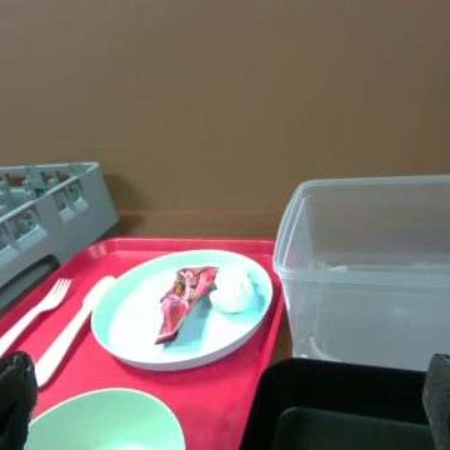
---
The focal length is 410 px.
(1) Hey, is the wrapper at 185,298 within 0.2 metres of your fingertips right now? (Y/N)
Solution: N
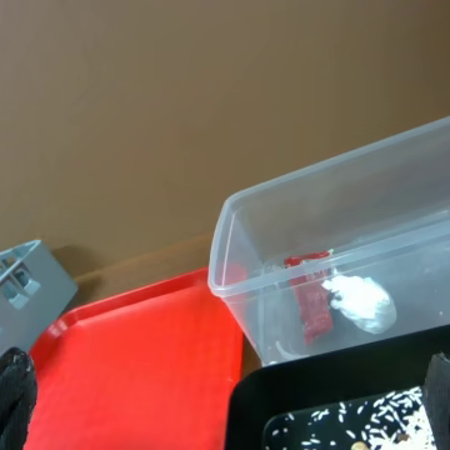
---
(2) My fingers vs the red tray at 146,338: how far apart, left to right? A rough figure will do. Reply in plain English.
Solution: Just about 0.10 metres to the left.
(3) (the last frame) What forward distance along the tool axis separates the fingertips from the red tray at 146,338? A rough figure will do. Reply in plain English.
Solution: I'd say 0.29 metres.
